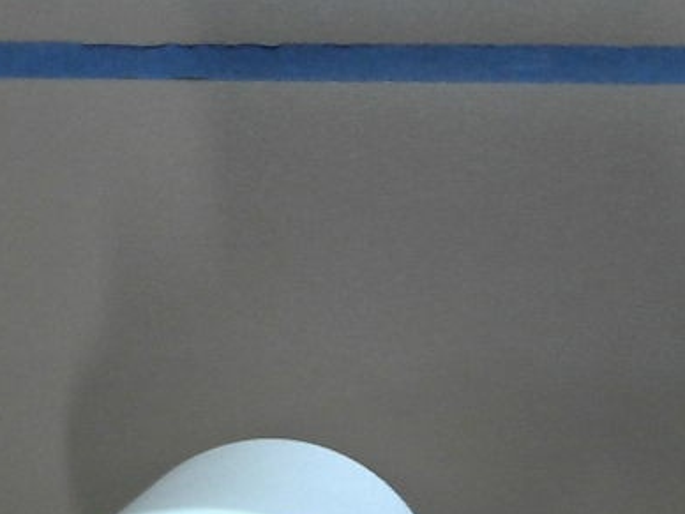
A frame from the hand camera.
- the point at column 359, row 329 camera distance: 22 centimetres
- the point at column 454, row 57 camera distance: 22 centimetres
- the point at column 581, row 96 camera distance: 22 centimetres
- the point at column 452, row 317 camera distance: 22 centimetres
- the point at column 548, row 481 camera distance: 21 centimetres
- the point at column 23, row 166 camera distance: 22 centimetres
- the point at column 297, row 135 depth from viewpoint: 22 centimetres
